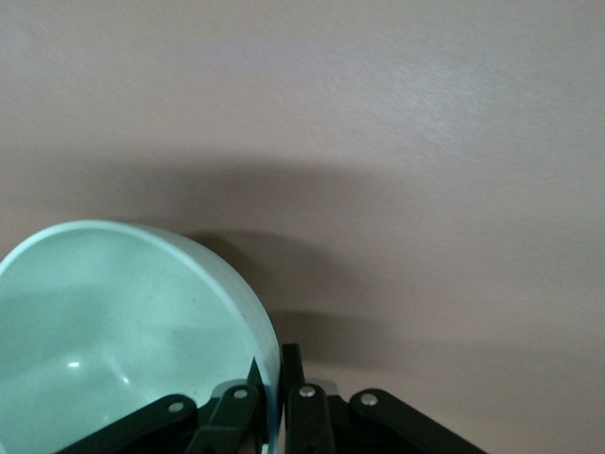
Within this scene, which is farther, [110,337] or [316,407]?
[110,337]

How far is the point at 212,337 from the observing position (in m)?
0.184

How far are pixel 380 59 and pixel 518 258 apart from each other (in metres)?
0.112

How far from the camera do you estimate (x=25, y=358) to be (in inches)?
6.34

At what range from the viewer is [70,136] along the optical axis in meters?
0.174

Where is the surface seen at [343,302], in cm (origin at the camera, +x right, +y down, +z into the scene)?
(1.9, 3.7, 18.3)

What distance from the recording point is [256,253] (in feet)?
0.592

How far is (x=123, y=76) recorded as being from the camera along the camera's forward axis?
0.547 ft

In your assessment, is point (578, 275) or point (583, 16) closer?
point (583, 16)

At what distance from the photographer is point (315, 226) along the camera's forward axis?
0.176 metres

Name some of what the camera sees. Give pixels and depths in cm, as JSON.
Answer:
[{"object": "green bowl", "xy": [123, 321], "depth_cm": 18.5}]

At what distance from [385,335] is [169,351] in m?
0.112

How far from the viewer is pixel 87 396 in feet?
0.581

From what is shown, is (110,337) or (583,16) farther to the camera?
(110,337)

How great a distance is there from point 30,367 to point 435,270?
7.53 inches

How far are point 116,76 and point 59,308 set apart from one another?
11.0cm

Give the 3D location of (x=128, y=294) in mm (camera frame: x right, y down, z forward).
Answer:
(-87, 33, 180)

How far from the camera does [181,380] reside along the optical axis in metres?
0.189
